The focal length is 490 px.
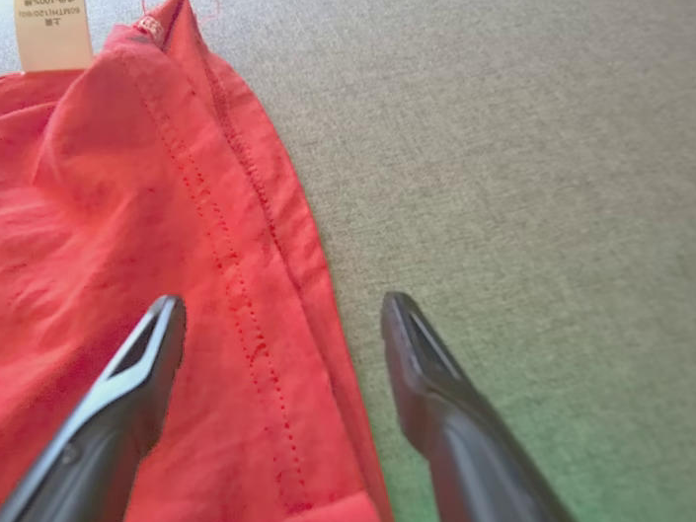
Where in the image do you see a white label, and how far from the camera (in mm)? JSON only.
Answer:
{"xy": [50, 30], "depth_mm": 163}

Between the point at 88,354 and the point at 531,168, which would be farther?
the point at 531,168

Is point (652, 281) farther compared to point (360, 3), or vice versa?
point (360, 3)

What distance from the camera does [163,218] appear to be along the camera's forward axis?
0.129 meters

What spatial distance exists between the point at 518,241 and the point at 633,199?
0.033m

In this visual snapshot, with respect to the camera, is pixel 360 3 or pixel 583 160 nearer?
pixel 583 160

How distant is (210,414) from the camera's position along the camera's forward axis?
110 millimetres

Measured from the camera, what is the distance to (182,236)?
0.128 m

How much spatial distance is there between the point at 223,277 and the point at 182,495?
50 mm

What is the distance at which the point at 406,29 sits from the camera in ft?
0.595

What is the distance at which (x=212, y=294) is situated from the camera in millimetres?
123

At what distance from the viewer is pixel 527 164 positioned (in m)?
0.145

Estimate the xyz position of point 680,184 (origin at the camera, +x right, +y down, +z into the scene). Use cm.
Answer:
(8.6, -2.0, 14.0)

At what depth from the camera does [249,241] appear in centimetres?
12.8

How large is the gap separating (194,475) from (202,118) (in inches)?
3.84

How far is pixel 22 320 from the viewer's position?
0.120 metres

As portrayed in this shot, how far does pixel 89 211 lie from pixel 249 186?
48 millimetres

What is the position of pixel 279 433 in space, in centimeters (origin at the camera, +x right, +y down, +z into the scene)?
(-1.5, 3.7, 10.7)
